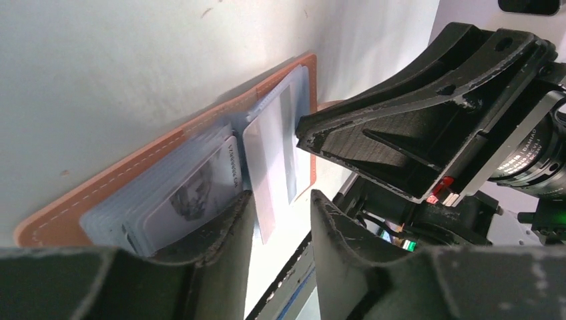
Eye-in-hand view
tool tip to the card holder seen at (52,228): 3.7 in
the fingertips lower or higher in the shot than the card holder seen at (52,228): higher
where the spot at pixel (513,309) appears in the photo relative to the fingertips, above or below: below
